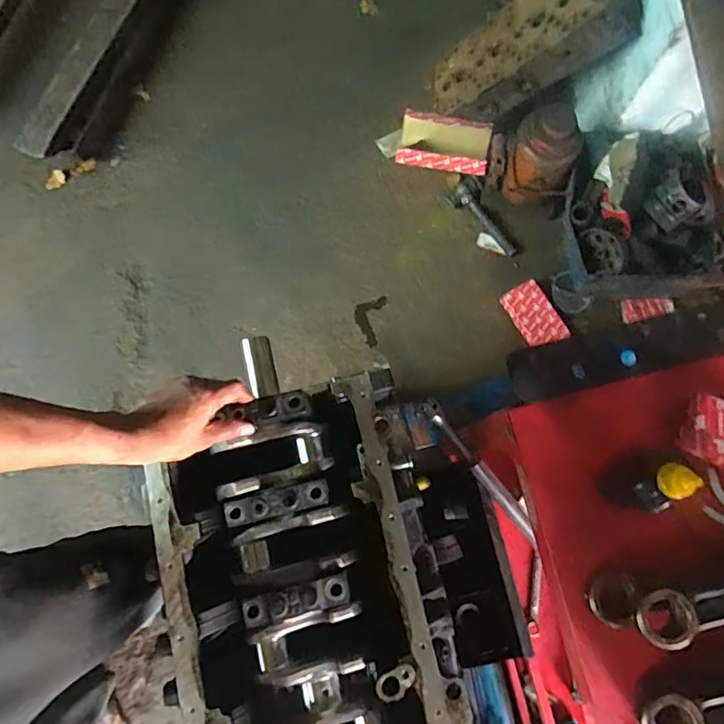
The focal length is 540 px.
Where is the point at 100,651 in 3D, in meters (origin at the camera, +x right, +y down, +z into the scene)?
(-0.297, 0.332, 0.644)

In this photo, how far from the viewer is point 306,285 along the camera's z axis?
54.44 inches

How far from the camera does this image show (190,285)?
4.688 ft

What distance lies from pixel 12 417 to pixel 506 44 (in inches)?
47.90

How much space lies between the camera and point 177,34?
1.474 m

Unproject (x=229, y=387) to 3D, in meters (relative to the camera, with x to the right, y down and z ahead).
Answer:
(-0.142, 0.027, 0.592)

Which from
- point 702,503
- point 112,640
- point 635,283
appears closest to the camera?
point 702,503

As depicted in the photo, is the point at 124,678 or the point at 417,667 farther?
the point at 124,678

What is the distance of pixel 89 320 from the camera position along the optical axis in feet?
4.667

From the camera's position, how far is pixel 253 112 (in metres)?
1.528

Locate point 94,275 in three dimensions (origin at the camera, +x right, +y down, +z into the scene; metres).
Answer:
(-0.699, -0.229, 1.457)

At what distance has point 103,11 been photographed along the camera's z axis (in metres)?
1.463

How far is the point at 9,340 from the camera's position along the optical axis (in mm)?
1433

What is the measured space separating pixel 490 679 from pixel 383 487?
0.751 metres

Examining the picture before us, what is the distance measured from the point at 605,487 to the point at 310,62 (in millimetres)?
1413

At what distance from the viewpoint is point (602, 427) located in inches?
21.41

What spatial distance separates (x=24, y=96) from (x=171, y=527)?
1.433 metres

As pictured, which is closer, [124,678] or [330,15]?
[124,678]

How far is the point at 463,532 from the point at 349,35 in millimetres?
1355

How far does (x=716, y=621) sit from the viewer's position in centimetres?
46.3

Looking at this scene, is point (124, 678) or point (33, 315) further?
point (33, 315)

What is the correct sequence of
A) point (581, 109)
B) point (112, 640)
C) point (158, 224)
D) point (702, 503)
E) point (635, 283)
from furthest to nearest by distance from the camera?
point (158, 224) → point (581, 109) → point (635, 283) → point (112, 640) → point (702, 503)

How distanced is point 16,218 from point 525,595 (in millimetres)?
1555
